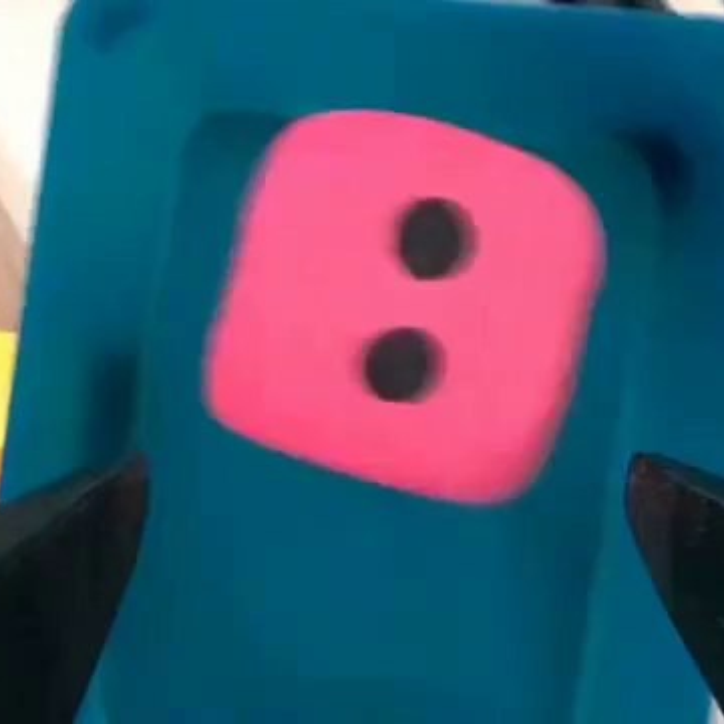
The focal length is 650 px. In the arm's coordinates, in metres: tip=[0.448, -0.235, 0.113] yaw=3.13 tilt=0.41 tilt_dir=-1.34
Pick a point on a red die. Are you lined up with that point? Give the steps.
Red die: pixel (403, 320)
Where the gripper would land: (395, 458)
Gap right in the picture ≈ 0.002 m
Gap up in the picture ≈ 0.031 m
Picture right, in the arm's axes = (cos(yaw), sin(yaw)) = (cos(3.13), sin(3.13)) = (-1.000, 0.012)
Picture up, in the arm's axes = (-sin(yaw), cos(yaw)) = (-0.012, -1.000)
Move = gap right × picture right + gap up × picture up = 0.002 × (-1.000, 0.012) + 0.031 × (-0.012, -1.000) = (-0.002, -0.031) m
Goal = tip + move = (0.448, -0.235) + (-0.002, -0.031) = (0.446, -0.266) m
Length of the move = √((-0.002)² + (-0.031)²) = 0.031 m
Lined up (within 0.02 m)? 0.031 ≥ 0.02, so no
